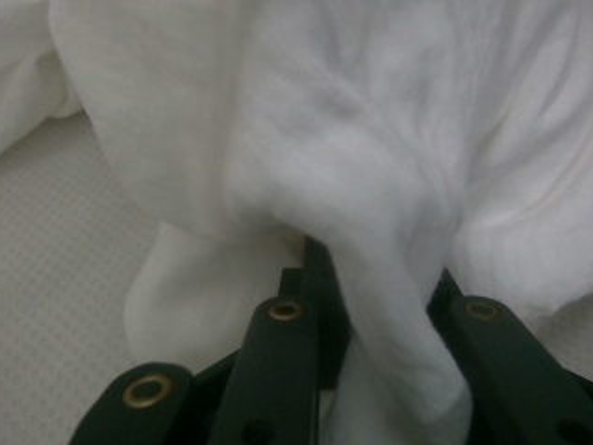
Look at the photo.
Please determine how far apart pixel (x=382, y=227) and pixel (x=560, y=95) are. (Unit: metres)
0.084m
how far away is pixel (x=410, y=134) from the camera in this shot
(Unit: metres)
0.088m
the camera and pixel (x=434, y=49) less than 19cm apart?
yes
